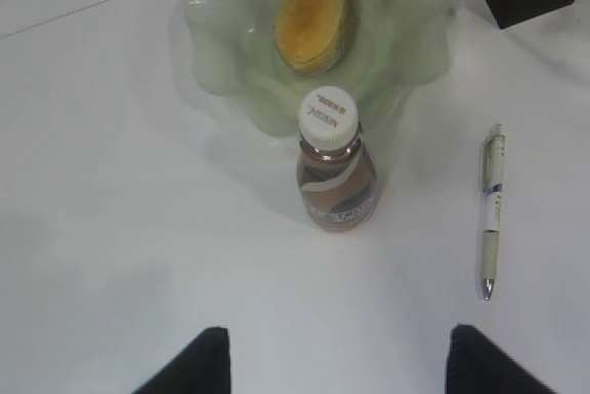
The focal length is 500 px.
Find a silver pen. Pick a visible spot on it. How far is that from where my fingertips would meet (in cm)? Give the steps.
Where the fingertips would meet: at (338, 362), depth ≈ 12.0 cm
Silver pen: at (495, 149), depth ≈ 42.0 cm
Forward = object depth − fingertip depth = 42.0 − 12.0 = 30.0 cm
Right of the fingertips ≈ 13.6 cm
Down from the fingertips ≈ -9.8 cm
Straight-line distance = √(forward² + right² + down²) = √(30.0² + 13.6² + (-9.8)²) = 34.4 cm
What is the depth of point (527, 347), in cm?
38.6
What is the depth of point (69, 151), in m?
0.451
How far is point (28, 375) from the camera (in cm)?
40.3
